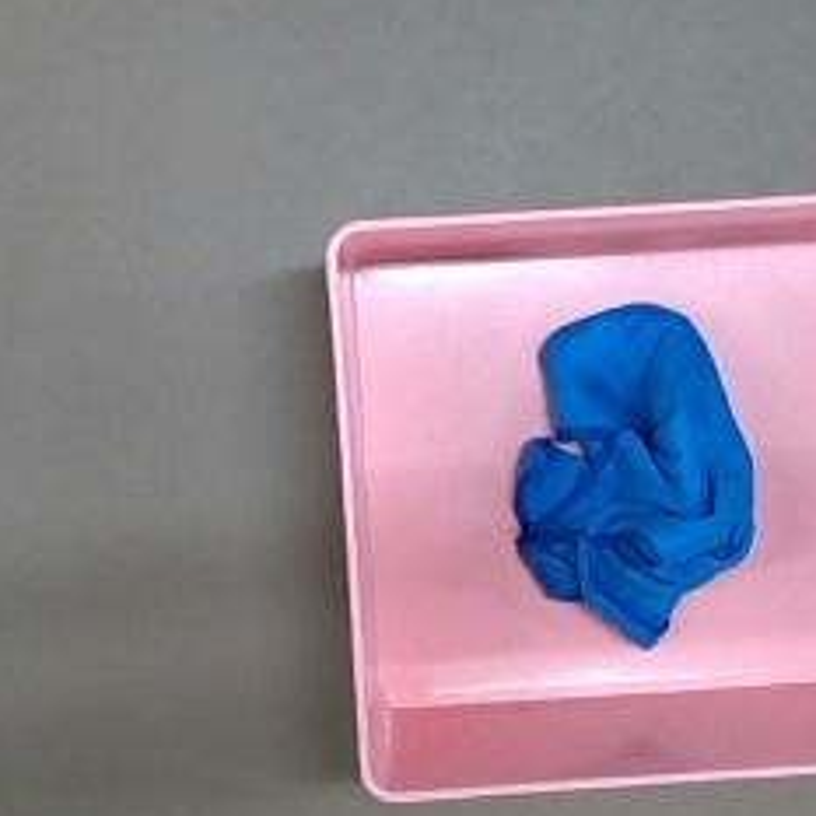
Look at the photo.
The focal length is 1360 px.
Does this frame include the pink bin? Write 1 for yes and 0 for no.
1
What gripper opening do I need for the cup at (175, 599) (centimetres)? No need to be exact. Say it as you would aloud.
can't see any cup
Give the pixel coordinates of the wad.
(632, 478)
